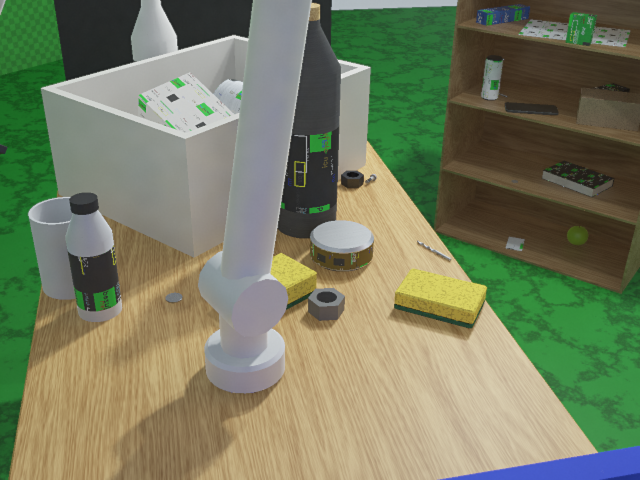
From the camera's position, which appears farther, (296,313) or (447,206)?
(447,206)

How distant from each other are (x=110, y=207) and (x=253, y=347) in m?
0.431

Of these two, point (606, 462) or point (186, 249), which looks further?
point (186, 249)

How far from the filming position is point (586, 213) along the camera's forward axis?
8.582ft

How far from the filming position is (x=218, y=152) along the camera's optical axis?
3.227 ft

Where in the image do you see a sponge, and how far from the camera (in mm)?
(440, 298), 892 mm

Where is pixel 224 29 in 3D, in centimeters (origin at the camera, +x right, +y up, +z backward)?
(-19.8, 43.7, -156.9)

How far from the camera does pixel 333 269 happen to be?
982 millimetres

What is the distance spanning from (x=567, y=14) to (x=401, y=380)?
194.0cm

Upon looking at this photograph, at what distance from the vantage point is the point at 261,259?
0.724m

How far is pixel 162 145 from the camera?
96.1cm

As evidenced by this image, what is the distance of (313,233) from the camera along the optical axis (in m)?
1.003

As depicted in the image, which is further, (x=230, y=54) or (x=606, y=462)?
(x=230, y=54)

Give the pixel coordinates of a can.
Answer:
(341, 245)

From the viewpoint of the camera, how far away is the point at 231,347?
2.517 feet

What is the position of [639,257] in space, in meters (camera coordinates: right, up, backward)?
(1.015, -0.056, -2.399)

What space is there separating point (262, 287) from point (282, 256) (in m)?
0.229

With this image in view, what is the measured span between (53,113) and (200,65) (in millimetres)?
301

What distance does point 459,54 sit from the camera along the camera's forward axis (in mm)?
2368
